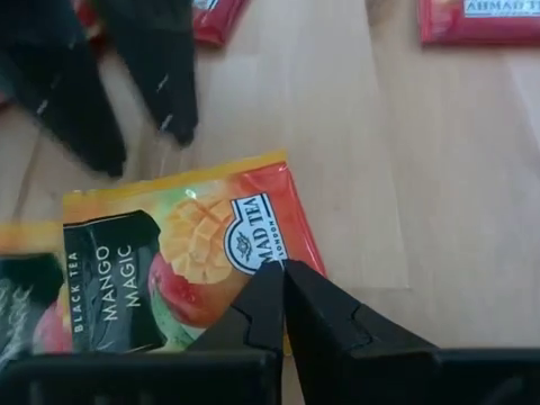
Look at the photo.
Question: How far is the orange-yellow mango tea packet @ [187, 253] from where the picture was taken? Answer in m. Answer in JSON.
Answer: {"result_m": 0.103}

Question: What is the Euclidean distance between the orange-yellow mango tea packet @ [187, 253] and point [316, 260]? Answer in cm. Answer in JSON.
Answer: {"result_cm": 3.7}

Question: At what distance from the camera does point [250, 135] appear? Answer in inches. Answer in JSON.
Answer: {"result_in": 5.3}

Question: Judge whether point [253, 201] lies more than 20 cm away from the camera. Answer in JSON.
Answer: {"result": false}

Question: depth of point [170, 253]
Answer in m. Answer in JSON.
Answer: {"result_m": 0.104}

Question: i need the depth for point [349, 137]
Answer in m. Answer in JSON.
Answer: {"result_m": 0.137}

